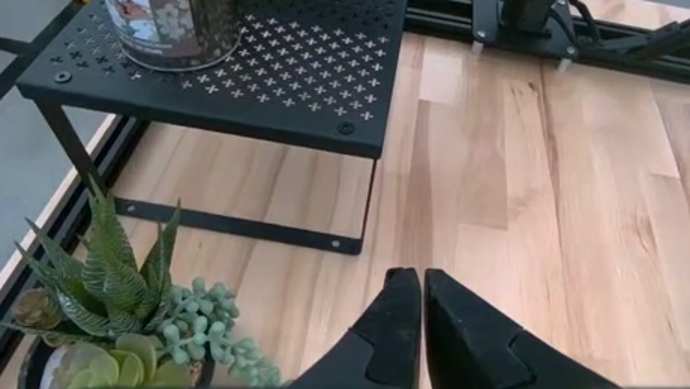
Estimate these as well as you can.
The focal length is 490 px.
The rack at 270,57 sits 32.8 centimeters from the camera.
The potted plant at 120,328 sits 25.8 centimeters from the camera.
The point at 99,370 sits 25.3 centimeters from the camera.
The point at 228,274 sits 38.2 centimeters from the camera.
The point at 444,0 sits 61.6 centimeters from the camera.
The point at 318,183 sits 44.3 centimeters from the camera.
